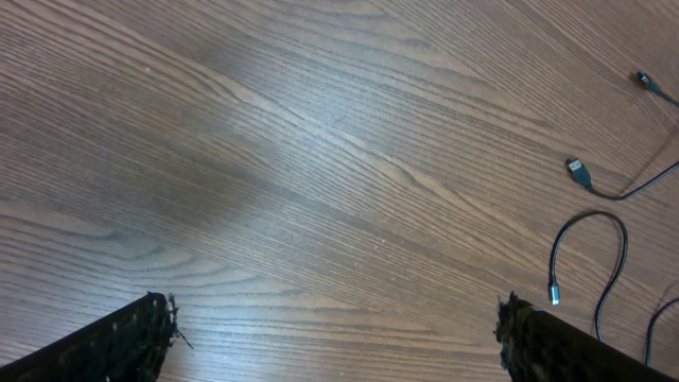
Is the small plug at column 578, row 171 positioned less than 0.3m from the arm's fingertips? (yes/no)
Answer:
No
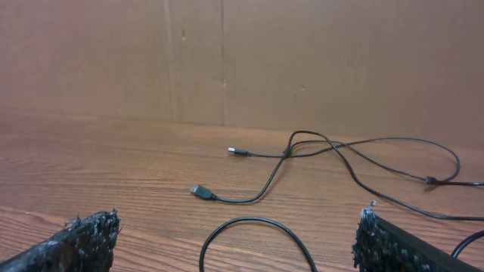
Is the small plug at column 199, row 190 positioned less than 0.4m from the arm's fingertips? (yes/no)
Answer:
Yes
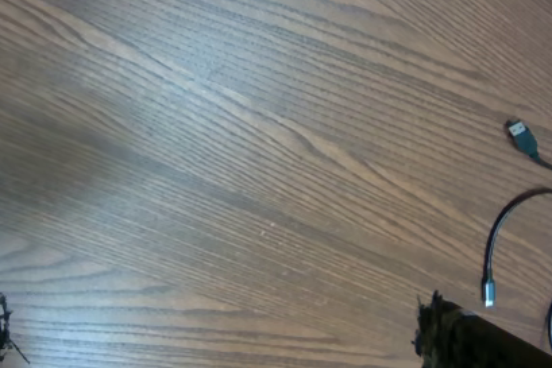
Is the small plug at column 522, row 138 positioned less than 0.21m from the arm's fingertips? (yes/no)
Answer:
No
